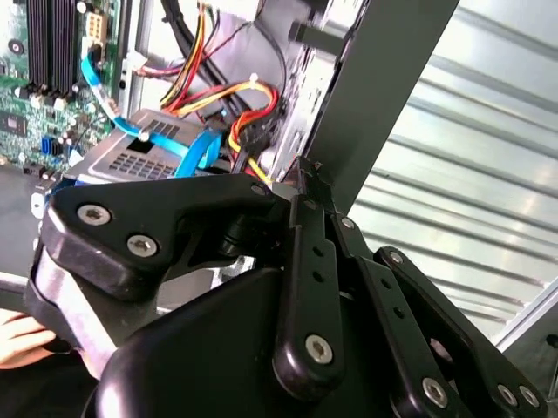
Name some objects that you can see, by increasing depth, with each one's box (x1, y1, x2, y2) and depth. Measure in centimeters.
1. red and yellow cable: [160, 4, 206, 111], 25.1 cm
2. white power connector: [126, 51, 148, 71], 29.4 cm
3. green motherboard: [0, 0, 120, 173], 32.8 cm
4. corrugated metal panel: [350, 0, 558, 336], 38.4 cm

